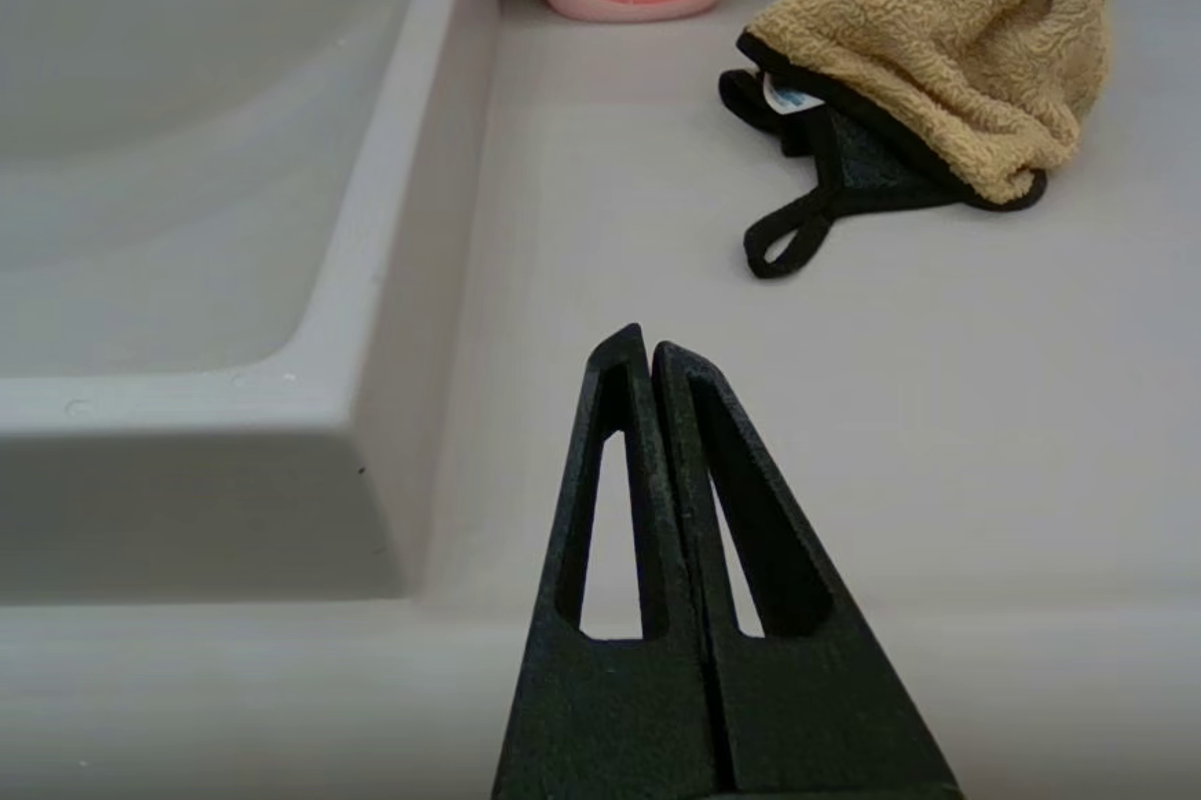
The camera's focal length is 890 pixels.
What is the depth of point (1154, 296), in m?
0.28
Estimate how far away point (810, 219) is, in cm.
30.0
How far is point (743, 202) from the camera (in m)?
0.32
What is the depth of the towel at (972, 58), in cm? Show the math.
Real size ≈ 12.1 cm
Edges: (750, 58), (1108, 58)
Size in pixels = 1108 − 750 = 358 px
Depth = focal length × real size ÷ size in pixels = 890 × 12.1 ÷ 358 = 30.1 cm
